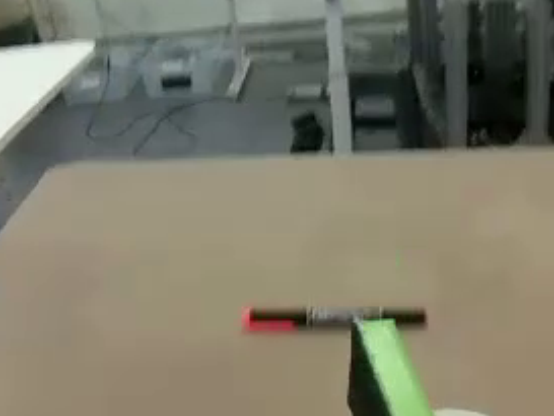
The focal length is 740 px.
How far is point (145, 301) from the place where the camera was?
1.893ft

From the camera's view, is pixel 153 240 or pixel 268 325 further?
pixel 153 240

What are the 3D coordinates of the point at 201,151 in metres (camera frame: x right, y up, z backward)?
(-0.301, 0.229, -2.967)

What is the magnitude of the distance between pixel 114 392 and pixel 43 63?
83.4cm

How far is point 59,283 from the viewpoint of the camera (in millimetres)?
604

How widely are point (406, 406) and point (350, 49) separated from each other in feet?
12.507

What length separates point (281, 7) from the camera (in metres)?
3.990

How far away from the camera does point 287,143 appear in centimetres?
297.4

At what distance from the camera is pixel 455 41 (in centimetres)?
216.2

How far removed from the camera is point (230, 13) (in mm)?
3944

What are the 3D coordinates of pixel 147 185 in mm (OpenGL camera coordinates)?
(-132, 23, -748)

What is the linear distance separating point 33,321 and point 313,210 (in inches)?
10.74

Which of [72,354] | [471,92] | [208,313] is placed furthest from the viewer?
[471,92]

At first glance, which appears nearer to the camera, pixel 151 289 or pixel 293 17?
pixel 151 289

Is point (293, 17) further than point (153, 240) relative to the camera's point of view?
Yes

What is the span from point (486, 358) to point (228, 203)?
30.9 cm

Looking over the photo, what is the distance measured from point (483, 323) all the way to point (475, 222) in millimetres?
140

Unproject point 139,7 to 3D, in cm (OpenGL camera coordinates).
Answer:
(-76.6, 114.0, -402.2)

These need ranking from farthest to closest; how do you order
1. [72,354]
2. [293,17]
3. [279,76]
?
1. [293,17]
2. [279,76]
3. [72,354]

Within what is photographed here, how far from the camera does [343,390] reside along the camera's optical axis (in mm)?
478

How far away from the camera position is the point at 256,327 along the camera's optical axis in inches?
21.33

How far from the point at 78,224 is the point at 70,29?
371.7 cm

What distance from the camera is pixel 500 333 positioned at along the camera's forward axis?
1.684ft
